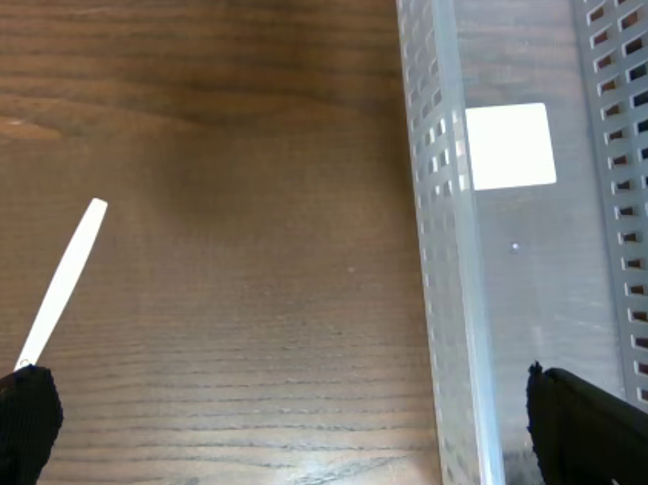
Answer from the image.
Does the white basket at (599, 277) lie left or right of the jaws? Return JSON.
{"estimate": "right"}
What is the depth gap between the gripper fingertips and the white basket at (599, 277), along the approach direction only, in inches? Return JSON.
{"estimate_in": 6.3}
